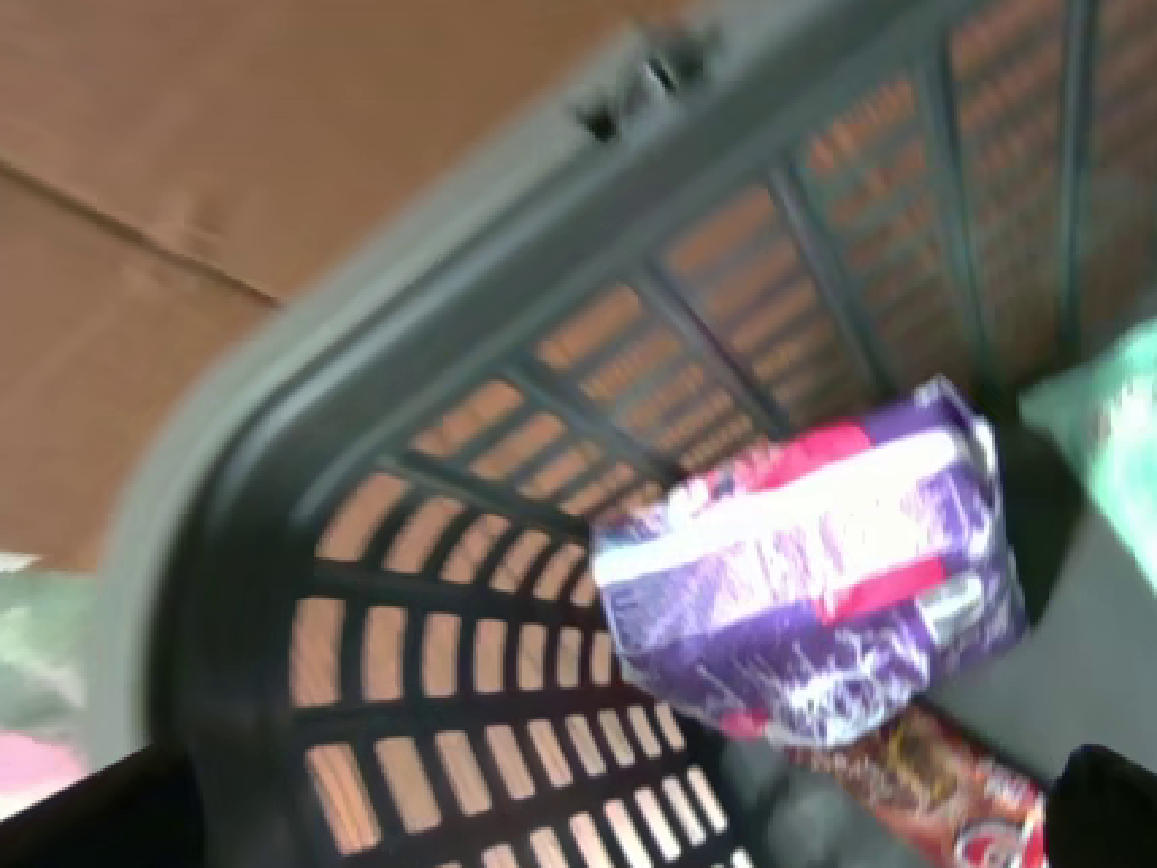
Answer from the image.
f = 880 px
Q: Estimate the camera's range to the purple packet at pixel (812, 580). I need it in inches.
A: about 9.8 inches
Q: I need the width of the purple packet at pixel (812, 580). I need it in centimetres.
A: about 11.5 centimetres
